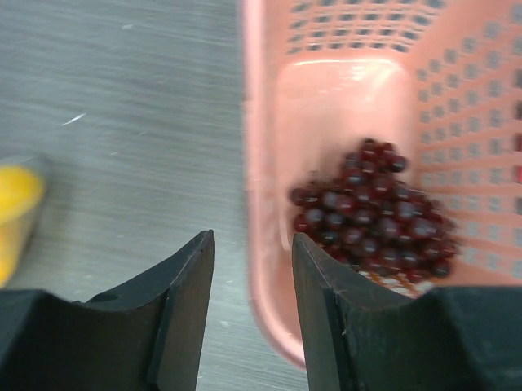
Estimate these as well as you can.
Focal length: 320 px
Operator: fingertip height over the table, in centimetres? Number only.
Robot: 21.9
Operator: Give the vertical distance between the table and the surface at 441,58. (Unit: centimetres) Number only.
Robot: 6.5
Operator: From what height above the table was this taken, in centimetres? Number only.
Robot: 36.8
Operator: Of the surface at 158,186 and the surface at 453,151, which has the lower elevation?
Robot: surface at 158,186
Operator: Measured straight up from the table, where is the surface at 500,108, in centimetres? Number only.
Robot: 12.5
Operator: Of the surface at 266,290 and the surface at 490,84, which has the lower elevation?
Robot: surface at 490,84
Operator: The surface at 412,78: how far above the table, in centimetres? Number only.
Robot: 1.8
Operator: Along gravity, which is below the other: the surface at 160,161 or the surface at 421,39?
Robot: surface at 160,161
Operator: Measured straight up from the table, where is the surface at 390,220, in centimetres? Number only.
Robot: 9.7
